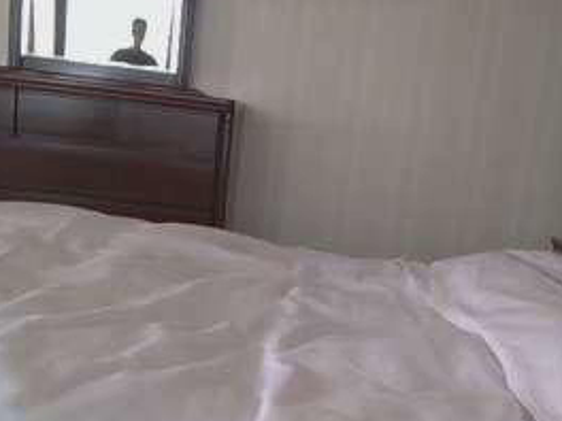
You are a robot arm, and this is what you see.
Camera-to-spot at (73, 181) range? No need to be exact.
307 cm
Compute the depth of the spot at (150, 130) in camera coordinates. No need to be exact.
305 cm
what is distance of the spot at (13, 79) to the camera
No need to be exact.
303 cm
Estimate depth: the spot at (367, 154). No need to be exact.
352 cm
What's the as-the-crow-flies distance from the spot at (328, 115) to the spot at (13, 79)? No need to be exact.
122 cm
